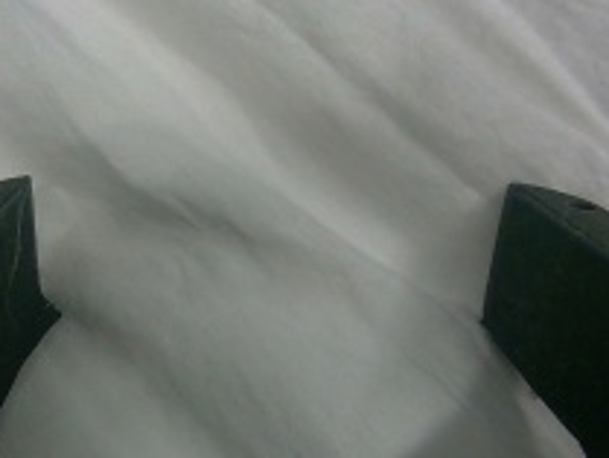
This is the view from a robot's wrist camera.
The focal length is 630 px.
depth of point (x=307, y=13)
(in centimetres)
The distance from the camera to point (x=307, y=13) is 13.6 cm.
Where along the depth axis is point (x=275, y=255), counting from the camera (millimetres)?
Looking through the camera, point (x=275, y=255) is about 111 mm away.
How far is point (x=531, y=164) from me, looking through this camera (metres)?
The distance between the lens and point (x=531, y=164) is 0.112 m.
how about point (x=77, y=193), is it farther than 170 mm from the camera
no
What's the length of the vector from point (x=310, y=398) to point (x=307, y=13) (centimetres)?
Going straight from point (x=310, y=398) to point (x=307, y=13) covers 8.1 cm.
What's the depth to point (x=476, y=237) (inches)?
The estimated depth of point (x=476, y=237) from the camera is 4.4 in.
